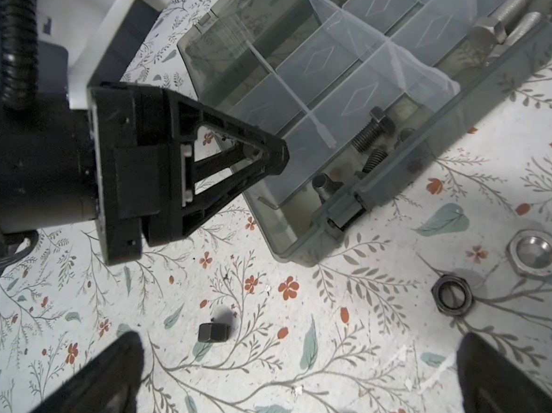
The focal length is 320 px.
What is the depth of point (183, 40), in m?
0.474
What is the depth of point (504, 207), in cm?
19.8
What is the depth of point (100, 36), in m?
0.129
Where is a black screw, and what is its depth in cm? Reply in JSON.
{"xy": [380, 124], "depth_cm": 24.0}
